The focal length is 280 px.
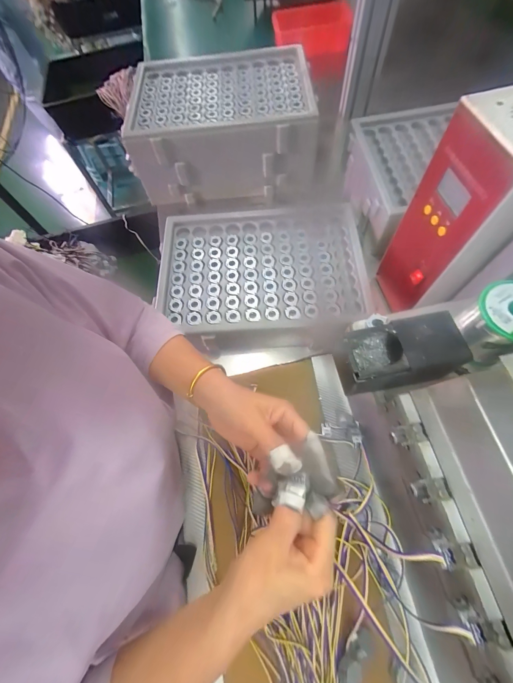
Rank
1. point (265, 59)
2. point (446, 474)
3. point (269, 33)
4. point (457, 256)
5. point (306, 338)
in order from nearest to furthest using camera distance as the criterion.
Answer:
point (446, 474), point (457, 256), point (306, 338), point (265, 59), point (269, 33)

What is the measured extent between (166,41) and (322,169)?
1.47 metres

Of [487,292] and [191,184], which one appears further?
[191,184]

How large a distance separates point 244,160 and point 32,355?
588 millimetres

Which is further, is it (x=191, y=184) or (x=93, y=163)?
(x=93, y=163)

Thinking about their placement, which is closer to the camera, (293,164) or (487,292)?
(487,292)

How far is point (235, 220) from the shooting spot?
62.0cm

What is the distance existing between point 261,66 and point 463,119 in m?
0.63

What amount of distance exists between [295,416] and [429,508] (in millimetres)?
140

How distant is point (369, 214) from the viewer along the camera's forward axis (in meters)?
0.58

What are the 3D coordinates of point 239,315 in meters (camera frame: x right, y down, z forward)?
(-0.031, -0.048, 0.512)

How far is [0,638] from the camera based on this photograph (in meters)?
0.15

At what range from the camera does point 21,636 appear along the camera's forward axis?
0.16 metres

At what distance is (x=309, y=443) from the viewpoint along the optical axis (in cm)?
24.5

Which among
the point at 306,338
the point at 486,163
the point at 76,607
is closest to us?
the point at 76,607

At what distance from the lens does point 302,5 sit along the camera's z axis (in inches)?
41.20

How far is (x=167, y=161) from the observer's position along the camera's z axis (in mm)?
603

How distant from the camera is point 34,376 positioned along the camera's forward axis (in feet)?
0.68

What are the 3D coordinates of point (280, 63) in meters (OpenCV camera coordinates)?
(0.057, -0.660, 0.663)

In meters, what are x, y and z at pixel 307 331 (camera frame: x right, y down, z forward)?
(0.088, -0.018, 0.487)

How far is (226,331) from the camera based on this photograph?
0.49 metres

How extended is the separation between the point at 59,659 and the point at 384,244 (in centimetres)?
67.5

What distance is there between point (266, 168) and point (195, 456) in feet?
2.01
